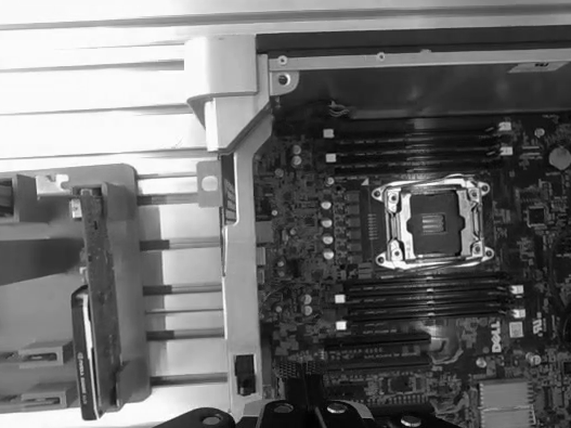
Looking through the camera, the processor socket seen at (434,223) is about 36 centimetres away.
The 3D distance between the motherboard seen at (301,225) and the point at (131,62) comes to 21 centimetres.
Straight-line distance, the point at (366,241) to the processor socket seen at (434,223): 6 centimetres.
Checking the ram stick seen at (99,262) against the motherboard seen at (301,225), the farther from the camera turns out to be the motherboard.
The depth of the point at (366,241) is 36 centimetres.
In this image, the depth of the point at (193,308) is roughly 37 centimetres.
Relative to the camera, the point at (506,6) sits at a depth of 39 centimetres.
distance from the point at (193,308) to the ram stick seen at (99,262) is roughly 10 centimetres
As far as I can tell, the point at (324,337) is 36 centimetres from the camera.
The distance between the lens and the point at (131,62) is 38 centimetres.
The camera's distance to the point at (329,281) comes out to 36 centimetres.
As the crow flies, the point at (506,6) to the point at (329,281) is 30 centimetres.
